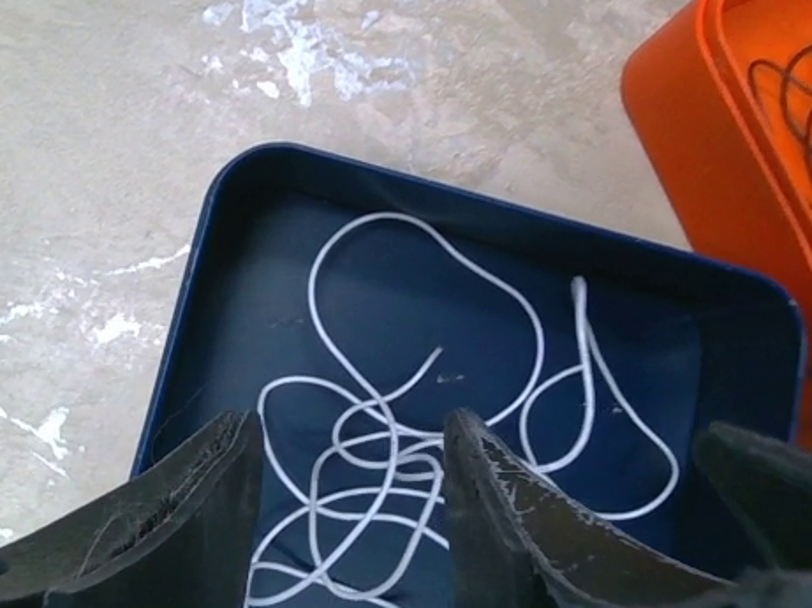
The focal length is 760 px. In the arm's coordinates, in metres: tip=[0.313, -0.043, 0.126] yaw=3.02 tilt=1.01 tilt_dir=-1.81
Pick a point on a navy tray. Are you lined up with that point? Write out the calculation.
Navy tray: at (698, 326)
Spot straight below the gripper: (304, 427)
Gap right in the image ≈ 0.145 m
Gap up in the image ≈ 0.038 m
Image right, in the arm's axes = (cos(yaw), sin(yaw)) = (cos(3.02), sin(3.02)) = (-0.993, 0.121)
Image up, in the arm's axes = (-sin(yaw), cos(yaw)) = (-0.121, -0.993)
Move = gap right * image right + gap up * image up = 0.145 * (-0.993, 0.121) + 0.038 * (-0.121, -0.993) = (-0.149, -0.020) m
New position = tip + move = (0.313, -0.043) + (-0.149, -0.020) = (0.164, -0.063) m
Length of the move = sqrt((-0.149)^2 + (-0.020)^2) = 0.150 m
Lined up (within 0.02 m)? 0.150 >= 0.02, so no
